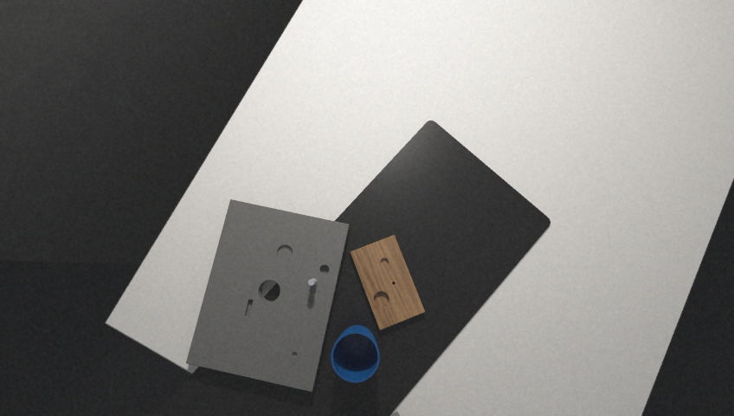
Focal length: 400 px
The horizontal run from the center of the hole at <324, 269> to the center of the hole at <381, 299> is 84 millimeters.
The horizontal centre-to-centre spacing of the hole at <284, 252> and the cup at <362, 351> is 152 millimeters.
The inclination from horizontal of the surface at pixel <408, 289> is 0°.
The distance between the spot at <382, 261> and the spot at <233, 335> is 214 millimeters.
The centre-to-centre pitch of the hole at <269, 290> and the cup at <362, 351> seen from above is 134 millimeters.
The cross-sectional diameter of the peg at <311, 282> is 8 millimeters.
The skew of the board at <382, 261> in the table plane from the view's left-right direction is 69°.
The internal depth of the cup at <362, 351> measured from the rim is 76 millimeters.
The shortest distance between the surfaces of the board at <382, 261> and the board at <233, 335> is 8 millimeters.
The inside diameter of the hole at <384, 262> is 11 millimeters.
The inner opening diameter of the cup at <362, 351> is 50 millimeters.
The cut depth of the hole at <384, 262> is 4 millimeters.
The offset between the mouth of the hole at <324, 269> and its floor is 9 millimeters.
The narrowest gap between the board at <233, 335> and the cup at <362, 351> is 18 millimeters.
